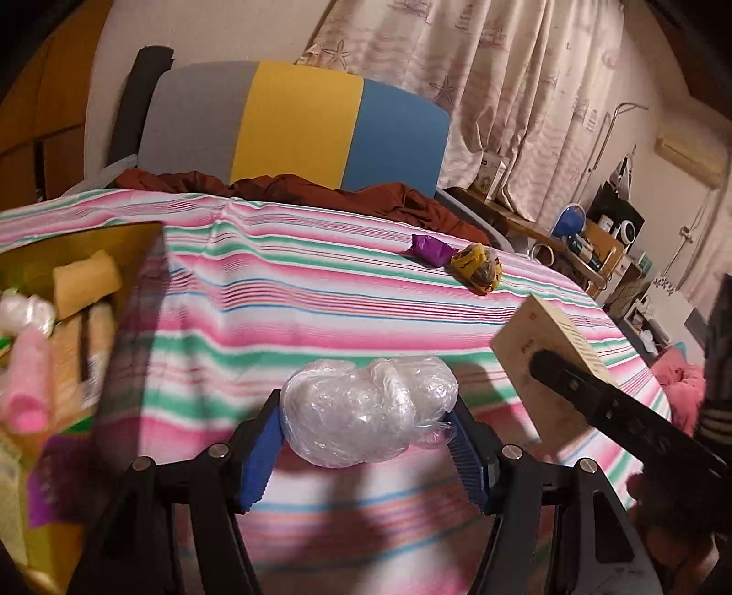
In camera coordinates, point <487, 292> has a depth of 36 centimetres.
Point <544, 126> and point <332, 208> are 132 centimetres apart.
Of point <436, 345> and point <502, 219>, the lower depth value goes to point <436, 345>.
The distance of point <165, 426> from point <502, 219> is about 113 centimetres.
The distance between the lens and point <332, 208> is 46 centimetres.
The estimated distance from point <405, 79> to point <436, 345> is 121 centimetres.
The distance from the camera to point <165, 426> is 12 centimetres.
